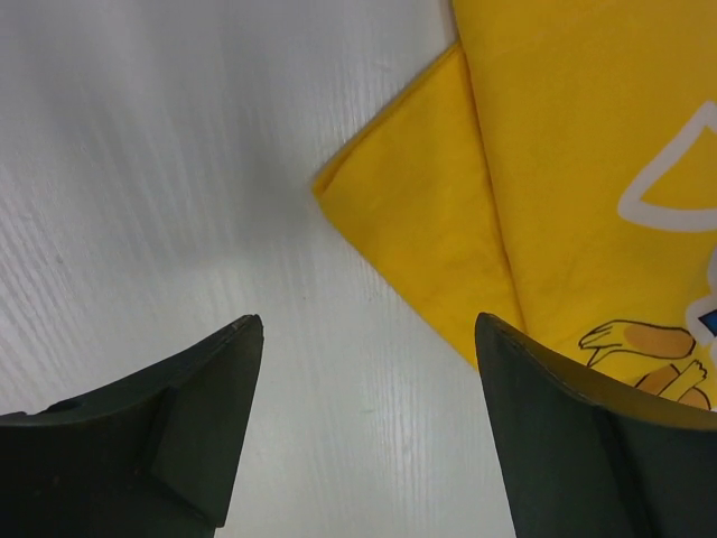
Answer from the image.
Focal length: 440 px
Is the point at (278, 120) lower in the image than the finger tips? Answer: No.
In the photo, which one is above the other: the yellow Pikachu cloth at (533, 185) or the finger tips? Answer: The yellow Pikachu cloth at (533, 185) appears above the finger tips in the photo.
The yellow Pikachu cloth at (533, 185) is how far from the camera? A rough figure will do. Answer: About 20 centimeters.
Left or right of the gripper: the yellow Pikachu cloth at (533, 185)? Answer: Should be right.
